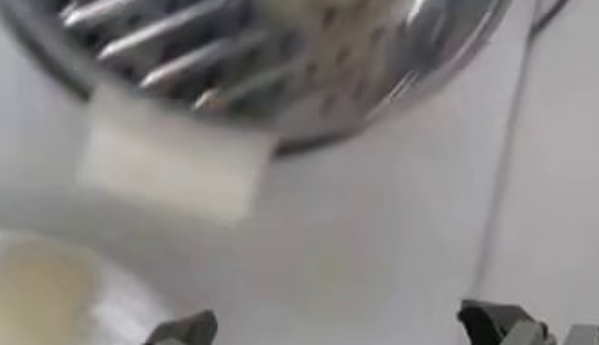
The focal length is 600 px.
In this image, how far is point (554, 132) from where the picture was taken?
1.916 ft

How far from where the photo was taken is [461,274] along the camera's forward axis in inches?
21.20

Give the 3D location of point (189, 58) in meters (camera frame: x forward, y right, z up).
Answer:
(0.346, -0.063, 0.066)

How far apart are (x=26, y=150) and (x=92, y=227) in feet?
0.244

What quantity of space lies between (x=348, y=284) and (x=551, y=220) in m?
0.220

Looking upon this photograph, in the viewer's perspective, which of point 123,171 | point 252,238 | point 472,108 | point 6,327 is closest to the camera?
point 123,171

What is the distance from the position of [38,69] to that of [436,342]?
398 millimetres

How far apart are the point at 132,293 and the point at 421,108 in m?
0.296

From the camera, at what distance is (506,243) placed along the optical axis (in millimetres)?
555

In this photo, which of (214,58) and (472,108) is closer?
(214,58)

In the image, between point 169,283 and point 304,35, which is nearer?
point 304,35

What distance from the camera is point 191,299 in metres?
0.466

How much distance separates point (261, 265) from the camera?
48.6 cm

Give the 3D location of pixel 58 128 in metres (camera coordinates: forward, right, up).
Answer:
(0.451, -0.181, 0.033)

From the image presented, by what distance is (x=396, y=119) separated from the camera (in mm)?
535

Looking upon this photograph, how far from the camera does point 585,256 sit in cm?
58.0

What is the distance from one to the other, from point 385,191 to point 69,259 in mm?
263

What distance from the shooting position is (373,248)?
0.516 meters

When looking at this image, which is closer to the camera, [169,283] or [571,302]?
[169,283]

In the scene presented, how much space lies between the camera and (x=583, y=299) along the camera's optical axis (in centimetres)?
57.5

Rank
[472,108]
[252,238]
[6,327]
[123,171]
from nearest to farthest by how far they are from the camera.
1. [123,171]
2. [6,327]
3. [252,238]
4. [472,108]

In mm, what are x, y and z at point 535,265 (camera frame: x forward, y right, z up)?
(562, 225, -88)

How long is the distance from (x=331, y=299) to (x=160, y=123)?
0.266m
